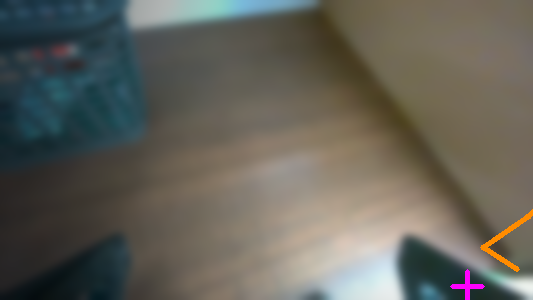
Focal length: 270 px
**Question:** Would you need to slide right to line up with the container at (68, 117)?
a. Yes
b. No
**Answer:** b. No

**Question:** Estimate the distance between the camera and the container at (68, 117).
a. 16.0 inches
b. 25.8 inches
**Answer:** a. 16.0 inches

